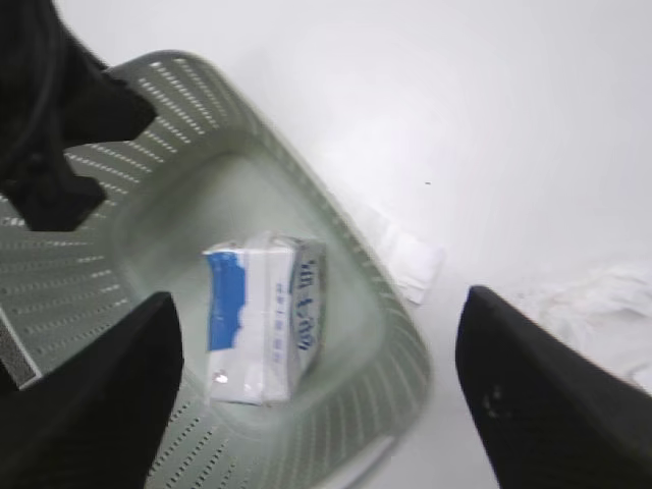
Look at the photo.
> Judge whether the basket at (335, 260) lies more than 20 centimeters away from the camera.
yes
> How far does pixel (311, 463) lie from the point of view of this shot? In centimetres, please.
about 32.4 centimeters
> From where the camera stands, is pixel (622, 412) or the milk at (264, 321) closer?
pixel (622, 412)
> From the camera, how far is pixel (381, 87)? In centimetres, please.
about 34.1 centimeters
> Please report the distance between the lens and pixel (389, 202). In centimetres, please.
about 33.6 centimeters
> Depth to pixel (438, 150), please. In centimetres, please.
about 33.3 centimeters
